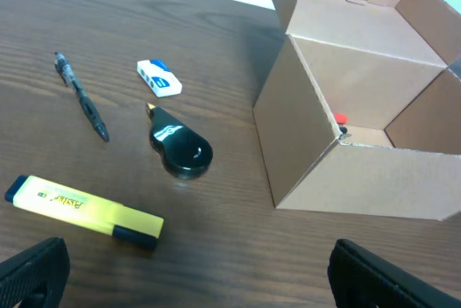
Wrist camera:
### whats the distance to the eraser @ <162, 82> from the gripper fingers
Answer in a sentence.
It measures 250 mm.

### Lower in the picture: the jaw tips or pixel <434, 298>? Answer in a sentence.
In the picture, pixel <434, 298> appears lower than the jaw tips.

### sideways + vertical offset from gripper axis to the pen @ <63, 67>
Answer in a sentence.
Aligning the claw with the pen @ <63, 67> in the tool frame takes 145 mm to the left and 22 mm up.

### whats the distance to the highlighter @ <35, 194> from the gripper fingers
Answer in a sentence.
It measures 162 mm.

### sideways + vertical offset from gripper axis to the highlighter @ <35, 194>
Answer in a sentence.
The gripper should go 117 mm to the left and 45 mm down.

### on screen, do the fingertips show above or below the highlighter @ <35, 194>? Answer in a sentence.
In the frame, the fingertips are below the highlighter @ <35, 194>.

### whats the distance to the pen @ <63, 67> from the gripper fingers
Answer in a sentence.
It measures 286 mm.

